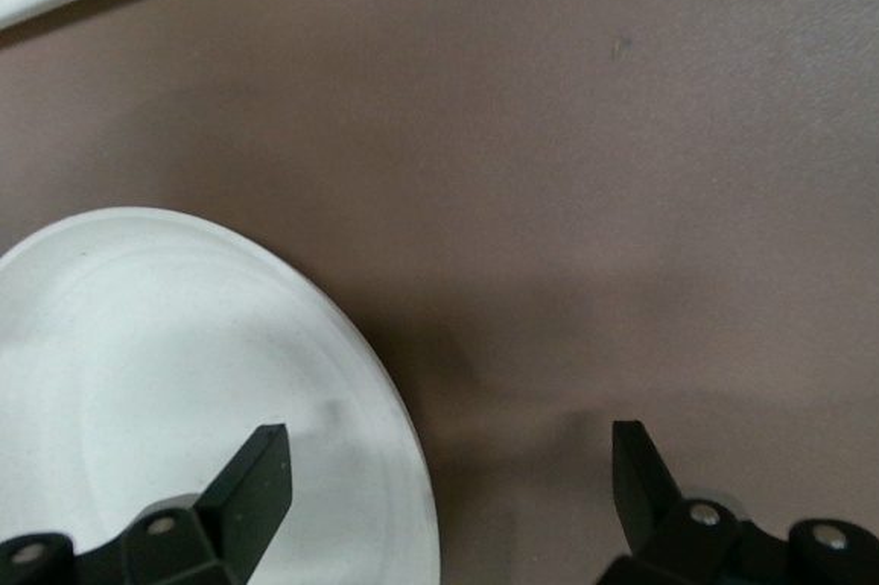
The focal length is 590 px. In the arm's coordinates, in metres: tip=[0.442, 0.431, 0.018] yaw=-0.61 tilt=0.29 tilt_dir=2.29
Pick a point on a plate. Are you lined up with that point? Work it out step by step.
Plate: pixel (160, 338)
Where the gripper would land: (472, 412)
Gap right in the image: about -0.109 m
Gap up in the image: about 0.020 m
Image right, in the arm's axes = (cos(yaw), sin(yaw)) = (cos(-0.61), sin(-0.61)) = (0.820, -0.573)
Image up, in the arm's axes = (-sin(yaw), cos(yaw)) = (0.573, 0.820)
Move = gap right * image right + gap up * image up = -0.109 * (0.820, -0.573) + 0.020 * (0.573, 0.820) = (-0.078, 0.079) m
Target = tip + move = (0.442, 0.431) + (-0.078, 0.079) = (0.364, 0.510) m
Length of the move = sqrt((-0.078)^2 + 0.079^2) = 0.111 m
Lined up (within 0.02 m)? 0.111 >= 0.02, so no
